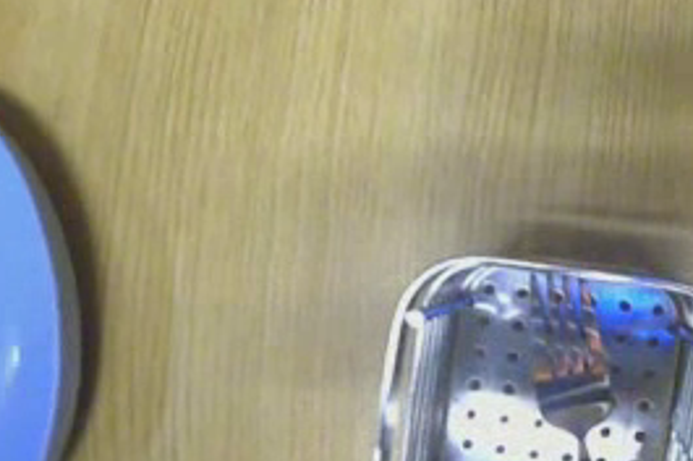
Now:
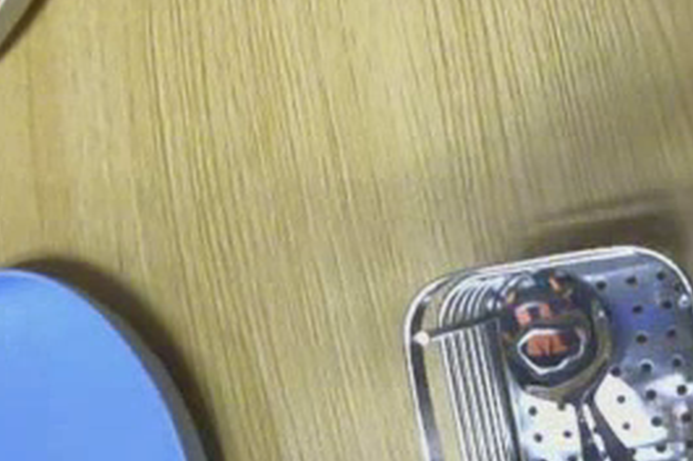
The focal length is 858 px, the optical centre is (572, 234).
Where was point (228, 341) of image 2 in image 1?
[139, 241]
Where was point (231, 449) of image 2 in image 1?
[111, 353]
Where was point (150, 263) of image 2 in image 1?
[88, 119]
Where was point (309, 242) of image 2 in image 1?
[270, 157]
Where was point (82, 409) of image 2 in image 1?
out of view
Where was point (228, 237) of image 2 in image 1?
[181, 126]
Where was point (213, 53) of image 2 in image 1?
out of view
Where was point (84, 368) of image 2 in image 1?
out of view
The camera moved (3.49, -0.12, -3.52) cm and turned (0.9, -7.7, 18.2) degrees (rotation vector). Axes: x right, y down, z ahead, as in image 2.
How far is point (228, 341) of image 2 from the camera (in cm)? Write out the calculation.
Same point in image 1: (139, 241)
Lens distortion: too large to triangulate
Estimated depth: about 33.6 cm
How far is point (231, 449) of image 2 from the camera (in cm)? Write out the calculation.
Same point in image 1: (111, 353)
Lens distortion: too large to triangulate
Estimated depth: about 33.4 cm
